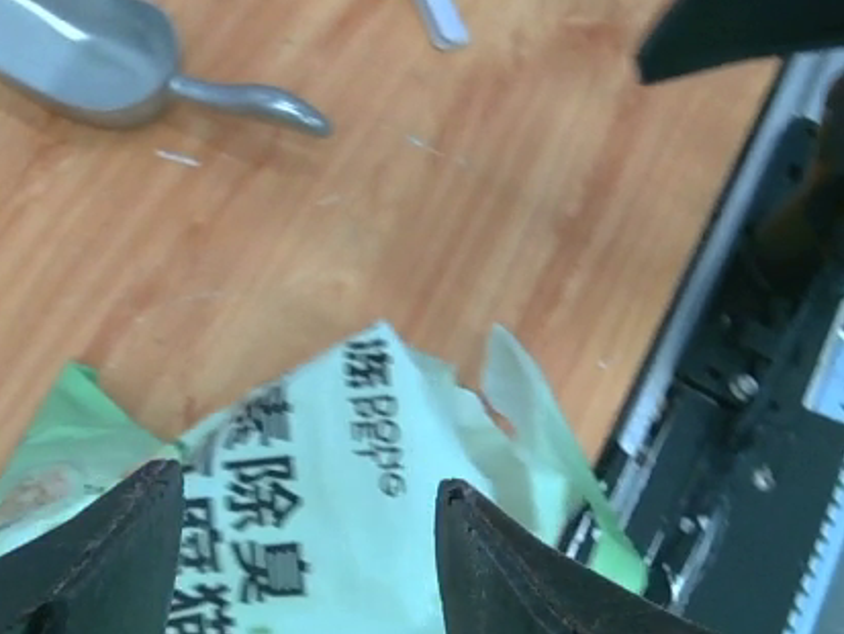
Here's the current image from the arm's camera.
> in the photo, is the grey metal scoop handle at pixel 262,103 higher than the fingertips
Yes.
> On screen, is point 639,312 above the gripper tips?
Yes.
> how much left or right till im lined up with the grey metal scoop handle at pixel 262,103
3.2 centimeters left.
